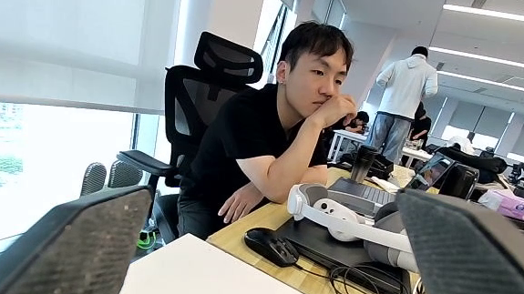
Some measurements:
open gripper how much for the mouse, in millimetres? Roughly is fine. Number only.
42
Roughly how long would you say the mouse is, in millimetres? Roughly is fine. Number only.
104
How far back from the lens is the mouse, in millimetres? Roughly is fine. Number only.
476
